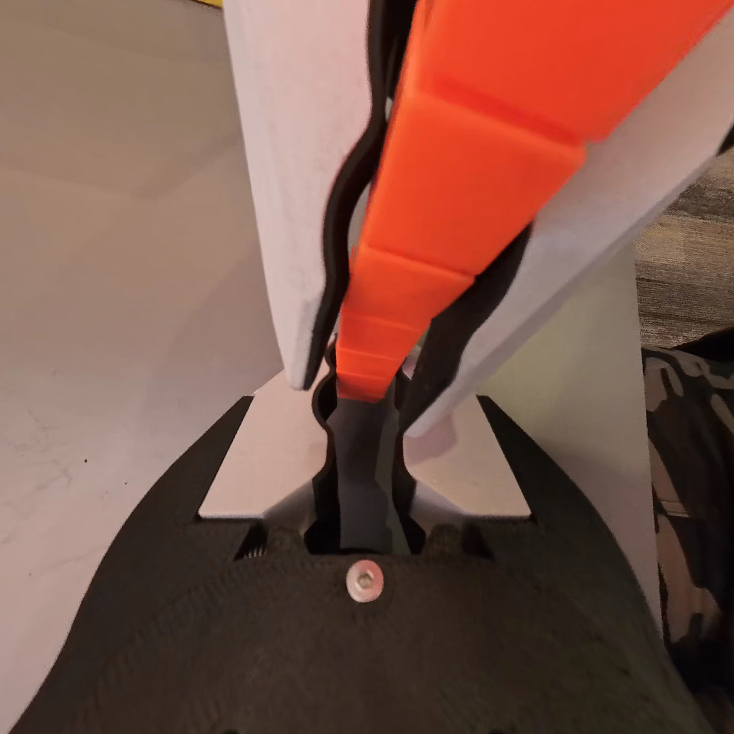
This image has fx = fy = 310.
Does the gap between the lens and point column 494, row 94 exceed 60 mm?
Nope
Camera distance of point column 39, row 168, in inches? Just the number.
5.9
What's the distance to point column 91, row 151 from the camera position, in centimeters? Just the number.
15.5
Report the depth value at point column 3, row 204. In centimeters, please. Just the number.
14.6
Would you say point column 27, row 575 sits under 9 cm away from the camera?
Nope
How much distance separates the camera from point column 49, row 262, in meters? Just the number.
0.145
